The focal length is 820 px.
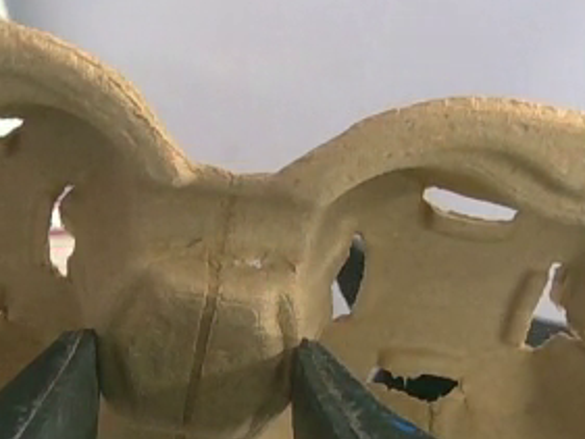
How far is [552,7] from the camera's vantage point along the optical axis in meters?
0.685

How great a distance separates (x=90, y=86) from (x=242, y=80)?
0.661 m

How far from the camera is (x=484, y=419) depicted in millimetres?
184

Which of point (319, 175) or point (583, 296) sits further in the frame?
point (583, 296)

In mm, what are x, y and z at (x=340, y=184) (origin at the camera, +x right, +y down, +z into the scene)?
(7, -6, 132)

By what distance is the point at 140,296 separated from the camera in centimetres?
13.4

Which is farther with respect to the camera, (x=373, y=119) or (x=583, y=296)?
(x=583, y=296)

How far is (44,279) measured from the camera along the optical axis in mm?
165

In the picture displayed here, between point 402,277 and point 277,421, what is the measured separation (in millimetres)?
41

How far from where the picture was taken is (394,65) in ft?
2.407

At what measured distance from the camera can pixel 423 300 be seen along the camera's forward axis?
0.175 metres

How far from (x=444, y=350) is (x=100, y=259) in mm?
78

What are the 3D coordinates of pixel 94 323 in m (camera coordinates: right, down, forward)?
(-0.036, 0.019, 0.144)

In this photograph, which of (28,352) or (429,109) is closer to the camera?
(429,109)

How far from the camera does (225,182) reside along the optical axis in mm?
133

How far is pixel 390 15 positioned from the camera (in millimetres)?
725

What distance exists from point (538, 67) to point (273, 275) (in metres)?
0.611

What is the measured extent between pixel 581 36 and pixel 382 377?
1.881 ft

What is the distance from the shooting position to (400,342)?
178 millimetres

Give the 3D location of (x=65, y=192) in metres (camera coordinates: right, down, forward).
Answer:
(-0.046, -0.005, 0.161)
